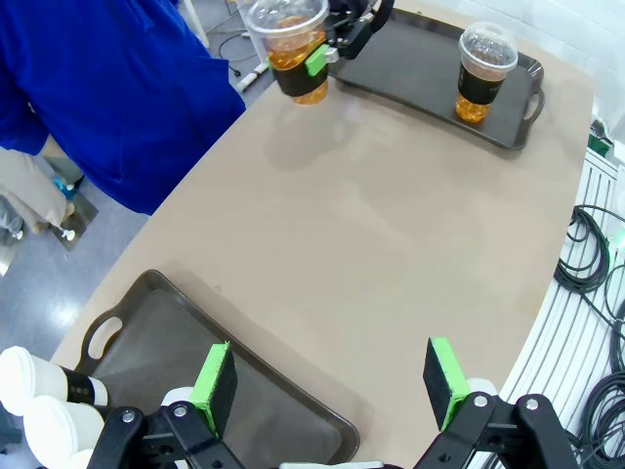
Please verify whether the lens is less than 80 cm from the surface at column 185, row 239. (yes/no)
yes
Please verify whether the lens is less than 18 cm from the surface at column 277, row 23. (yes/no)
no
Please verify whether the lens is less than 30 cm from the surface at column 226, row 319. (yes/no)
no
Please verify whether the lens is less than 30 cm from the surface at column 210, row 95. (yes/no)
no
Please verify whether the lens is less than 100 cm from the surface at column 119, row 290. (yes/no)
yes
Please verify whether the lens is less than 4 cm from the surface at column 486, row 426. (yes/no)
no
